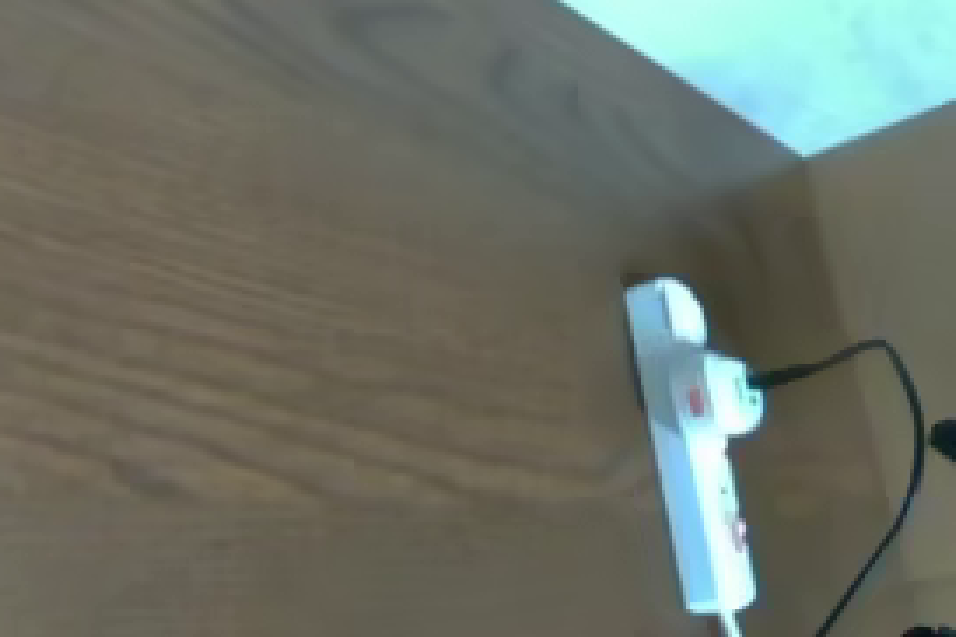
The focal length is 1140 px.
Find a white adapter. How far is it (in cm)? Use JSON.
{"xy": [698, 397], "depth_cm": 68.9}
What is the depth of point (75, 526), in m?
0.380
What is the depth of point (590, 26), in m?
0.832
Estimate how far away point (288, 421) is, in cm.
47.4
